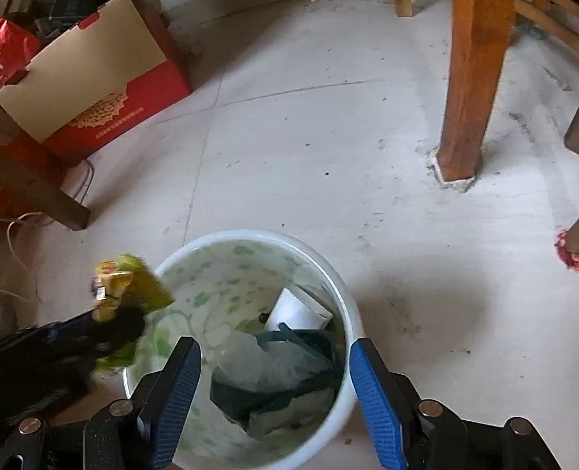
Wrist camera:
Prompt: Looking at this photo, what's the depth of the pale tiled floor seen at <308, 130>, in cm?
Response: 51.3 centimeters

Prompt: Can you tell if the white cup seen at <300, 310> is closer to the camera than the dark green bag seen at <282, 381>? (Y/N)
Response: N

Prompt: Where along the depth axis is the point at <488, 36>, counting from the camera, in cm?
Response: 20.0 centimeters

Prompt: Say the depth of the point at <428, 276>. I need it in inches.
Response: 14.3 inches

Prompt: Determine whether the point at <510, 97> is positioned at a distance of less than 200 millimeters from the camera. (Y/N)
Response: N

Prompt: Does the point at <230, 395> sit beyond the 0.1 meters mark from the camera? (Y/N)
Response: Y

